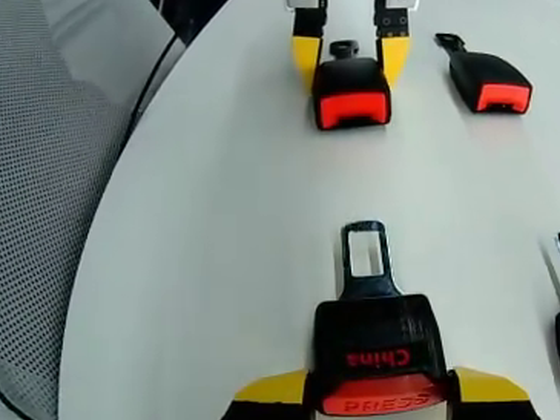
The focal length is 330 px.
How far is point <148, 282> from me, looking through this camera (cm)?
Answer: around 17.5 centimeters
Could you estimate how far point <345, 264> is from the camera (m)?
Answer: around 0.150 meters
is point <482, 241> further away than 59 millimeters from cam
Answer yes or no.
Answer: yes
